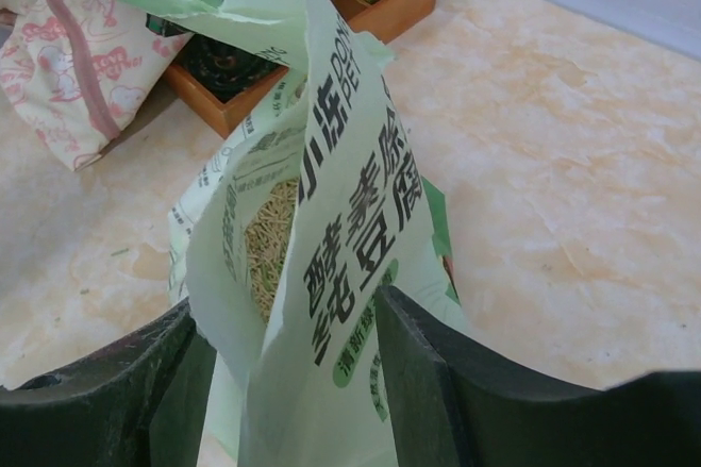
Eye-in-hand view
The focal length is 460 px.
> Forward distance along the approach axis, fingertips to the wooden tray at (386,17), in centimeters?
35.4 cm
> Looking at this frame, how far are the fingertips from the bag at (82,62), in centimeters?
34.6 cm
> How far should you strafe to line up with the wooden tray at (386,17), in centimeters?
Right: 7.5 cm
